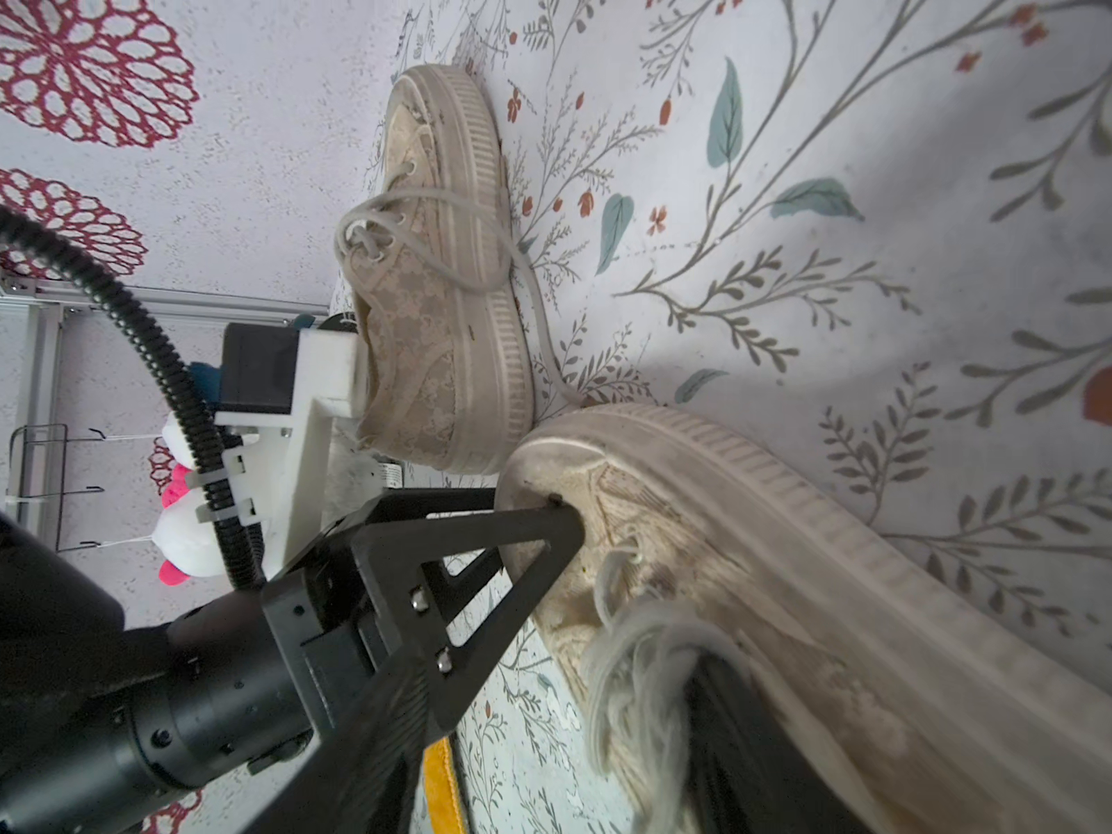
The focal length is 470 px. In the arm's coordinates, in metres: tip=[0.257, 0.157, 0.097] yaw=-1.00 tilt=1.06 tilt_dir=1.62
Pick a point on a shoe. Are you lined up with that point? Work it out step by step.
Shoe: at (679, 481)
Spot straight below the gripper: (799, 585)
Gap right in the image ≈ -0.012 m
Gap up in the image ≈ 0.031 m
Image right, in the arm's axes = (cos(yaw), sin(yaw)) = (cos(-1.00), sin(-1.00)) = (0.540, -0.841)
Image up, in the arm's axes = (-sin(yaw), cos(yaw)) = (0.841, 0.540)
Move = gap right × image right + gap up × image up = -0.012 × (0.540, -0.841) + 0.031 × (0.841, 0.540) = (0.020, 0.027) m
Target = tip + move = (0.257, 0.157) + (0.020, 0.027) = (0.277, 0.184) m
Distance to move = √(0.020² + 0.027²) = 0.034 m
Lined up (within 0.02 m)? 0.034 ≥ 0.02, so no
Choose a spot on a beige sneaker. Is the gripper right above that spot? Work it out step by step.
Beige sneaker: at (424, 244)
Spot straight below the gripper: (799, 585)
Gap right in the image ≈ -0.171 m
Gap up in the image ≈ 0.129 m
Image right, in the arm's axes = (cos(yaw), sin(yaw)) = (cos(-1.00), sin(-1.00)) = (0.540, -0.841)
Image up, in the arm's axes = (-sin(yaw), cos(yaw)) = (0.841, 0.540)
Move = gap right × image right + gap up × image up = -0.171 × (0.540, -0.841) + 0.129 × (0.841, 0.540) = (0.016, 0.213) m
Target = tip + move = (0.257, 0.157) + (0.016, 0.213) = (0.273, 0.370) m
Distance to move = √(0.016² + 0.213²) = 0.214 m
Lined up (within 0.02 m)? 0.214 ≥ 0.02, so no
